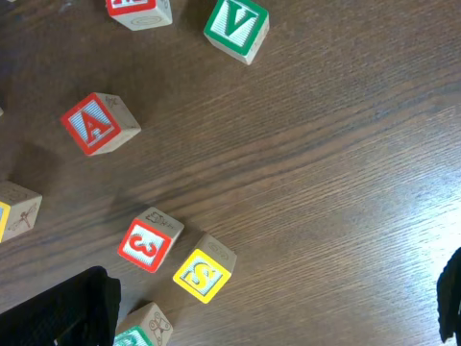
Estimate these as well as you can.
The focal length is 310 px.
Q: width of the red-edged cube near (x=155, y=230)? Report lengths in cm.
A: 3.1cm.
